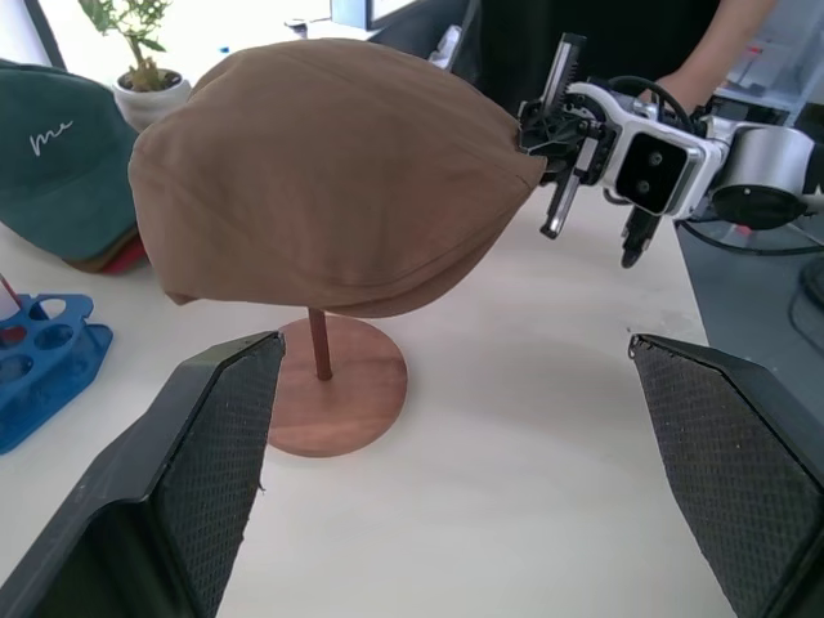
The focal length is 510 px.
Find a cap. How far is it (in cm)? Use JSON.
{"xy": [336, 177], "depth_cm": 24.0}
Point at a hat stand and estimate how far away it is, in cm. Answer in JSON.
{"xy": [341, 380], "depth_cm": 42.9}
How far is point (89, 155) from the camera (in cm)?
52.2
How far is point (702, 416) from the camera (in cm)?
8.0
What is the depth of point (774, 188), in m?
0.326
